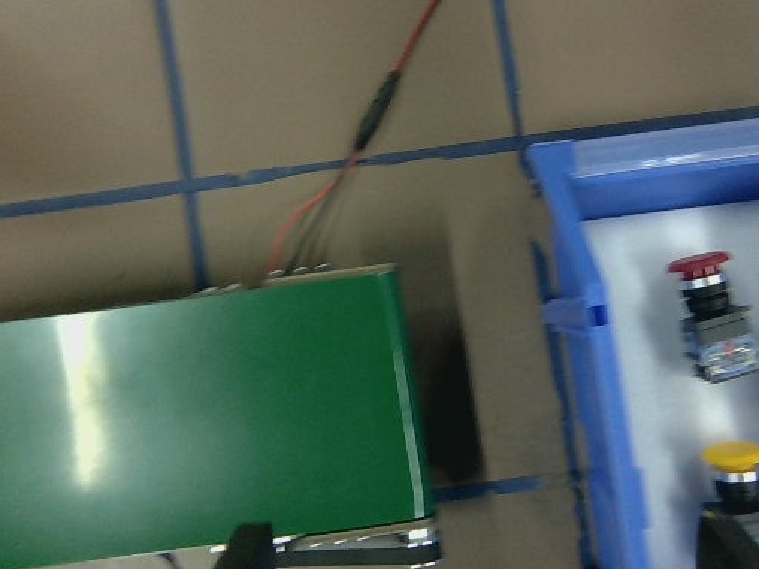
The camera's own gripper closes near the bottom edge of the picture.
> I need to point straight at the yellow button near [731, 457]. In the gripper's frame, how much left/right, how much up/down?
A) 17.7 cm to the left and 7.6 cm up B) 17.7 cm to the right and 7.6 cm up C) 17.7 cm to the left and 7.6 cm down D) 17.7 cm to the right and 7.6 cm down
D) 17.7 cm to the right and 7.6 cm down
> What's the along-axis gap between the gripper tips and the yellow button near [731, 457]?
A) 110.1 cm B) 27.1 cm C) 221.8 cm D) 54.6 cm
B) 27.1 cm
